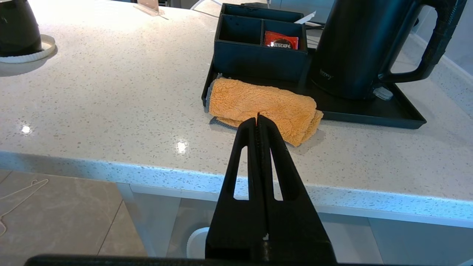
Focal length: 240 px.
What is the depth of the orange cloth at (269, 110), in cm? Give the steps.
Real span ~ 15.2 cm
Edge pixels: (211, 92), (317, 126)
Span in pixels = sqrt((317 - 211)**2 + (126 - 92)**2) = 111 px
Depth = focal length * real span / span in pixels = 240 * 15.2 / 111 = 32.9 cm
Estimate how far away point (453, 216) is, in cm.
30.5
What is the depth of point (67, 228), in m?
1.023
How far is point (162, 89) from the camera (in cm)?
38.9
